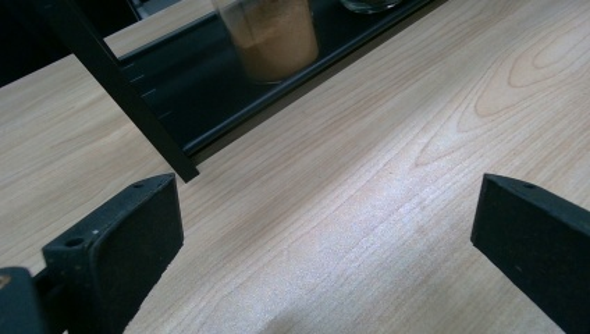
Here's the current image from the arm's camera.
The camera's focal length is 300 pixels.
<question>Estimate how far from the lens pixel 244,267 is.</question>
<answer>Roughly 10.3cm from the viewpoint.</answer>
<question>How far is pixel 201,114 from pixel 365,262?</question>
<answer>Around 10.9cm, point to point.</answer>
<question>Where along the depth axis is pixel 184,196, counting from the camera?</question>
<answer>Approximately 13.3cm.</answer>
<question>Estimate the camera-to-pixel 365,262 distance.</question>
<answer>Depth: 9.5cm.</answer>
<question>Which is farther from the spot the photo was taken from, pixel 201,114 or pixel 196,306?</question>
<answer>Pixel 201,114 is further away.</answer>
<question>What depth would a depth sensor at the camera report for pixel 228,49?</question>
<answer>That's 20.2cm.</answer>
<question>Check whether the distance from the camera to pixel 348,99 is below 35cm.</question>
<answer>yes</answer>
